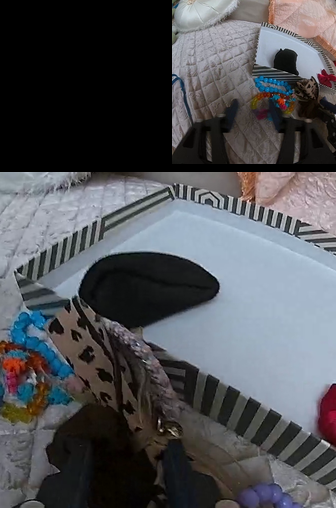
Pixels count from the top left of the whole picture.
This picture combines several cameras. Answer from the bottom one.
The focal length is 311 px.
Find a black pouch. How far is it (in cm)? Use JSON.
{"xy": [150, 290], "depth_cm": 19.5}
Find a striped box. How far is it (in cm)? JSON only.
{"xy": [270, 416], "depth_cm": 12.6}
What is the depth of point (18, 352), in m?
0.188
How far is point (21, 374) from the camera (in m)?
0.179
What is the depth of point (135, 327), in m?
0.204
